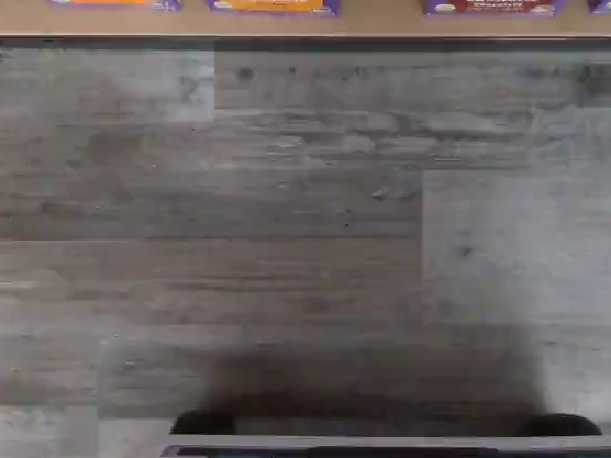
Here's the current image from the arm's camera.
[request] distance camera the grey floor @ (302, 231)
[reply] ~792 millimeters
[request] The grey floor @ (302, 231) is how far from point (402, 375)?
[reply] ~209 millimeters
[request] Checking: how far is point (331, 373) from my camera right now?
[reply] ~787 millimeters
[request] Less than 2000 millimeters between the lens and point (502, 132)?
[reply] Yes
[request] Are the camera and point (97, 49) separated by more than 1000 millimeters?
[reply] No
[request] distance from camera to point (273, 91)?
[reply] ~799 millimeters
